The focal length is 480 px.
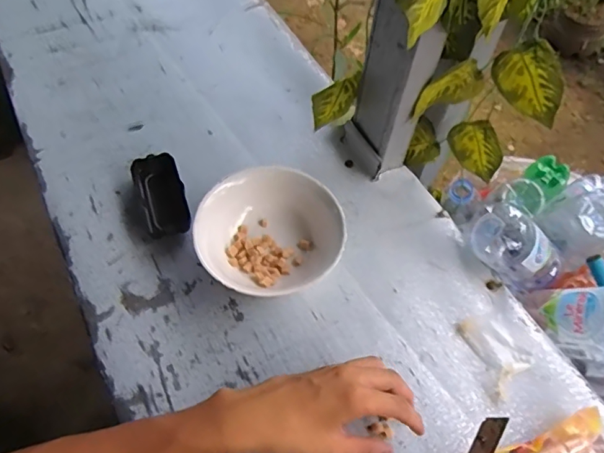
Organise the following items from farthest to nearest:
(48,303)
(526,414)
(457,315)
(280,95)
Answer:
(48,303) > (280,95) > (457,315) > (526,414)

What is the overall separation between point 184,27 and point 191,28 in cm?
1.2

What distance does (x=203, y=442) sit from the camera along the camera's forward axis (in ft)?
1.19

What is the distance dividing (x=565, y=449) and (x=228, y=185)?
409mm

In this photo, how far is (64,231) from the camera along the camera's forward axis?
0.55 metres

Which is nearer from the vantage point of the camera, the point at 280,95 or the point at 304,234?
the point at 304,234

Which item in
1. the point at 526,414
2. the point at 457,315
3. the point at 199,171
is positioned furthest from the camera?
the point at 199,171

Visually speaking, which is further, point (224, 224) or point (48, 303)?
point (48, 303)

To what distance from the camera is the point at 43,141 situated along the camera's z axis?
0.61 meters

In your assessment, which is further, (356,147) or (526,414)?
(356,147)

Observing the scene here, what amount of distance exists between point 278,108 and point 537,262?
1.250 feet

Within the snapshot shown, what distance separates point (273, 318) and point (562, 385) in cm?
29.2

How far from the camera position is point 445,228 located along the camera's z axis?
572 millimetres

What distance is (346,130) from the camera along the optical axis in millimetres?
624

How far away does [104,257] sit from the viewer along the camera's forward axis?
0.53m

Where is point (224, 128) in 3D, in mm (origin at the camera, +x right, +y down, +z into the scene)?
(-106, -134, 658)

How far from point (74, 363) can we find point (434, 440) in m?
1.04

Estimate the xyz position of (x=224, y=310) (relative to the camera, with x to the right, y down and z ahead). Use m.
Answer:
(-0.081, 0.089, 0.508)

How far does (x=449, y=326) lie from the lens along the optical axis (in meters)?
0.50

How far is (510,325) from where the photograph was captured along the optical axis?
498mm

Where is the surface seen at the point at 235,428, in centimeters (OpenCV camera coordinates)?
(-5.0, 15.3, 36.5)

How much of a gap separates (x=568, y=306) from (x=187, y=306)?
1.307 ft

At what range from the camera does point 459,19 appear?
0.46 meters
